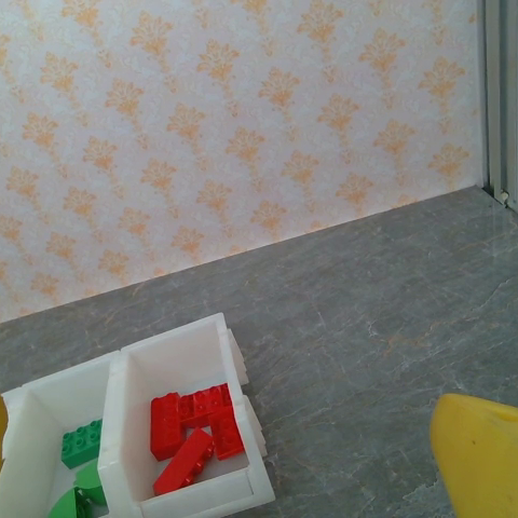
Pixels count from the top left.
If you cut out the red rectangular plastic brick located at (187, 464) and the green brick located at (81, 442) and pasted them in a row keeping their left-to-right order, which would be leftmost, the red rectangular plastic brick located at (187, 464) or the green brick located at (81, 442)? The green brick.
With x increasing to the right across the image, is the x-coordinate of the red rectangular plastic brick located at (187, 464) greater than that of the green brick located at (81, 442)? Yes.
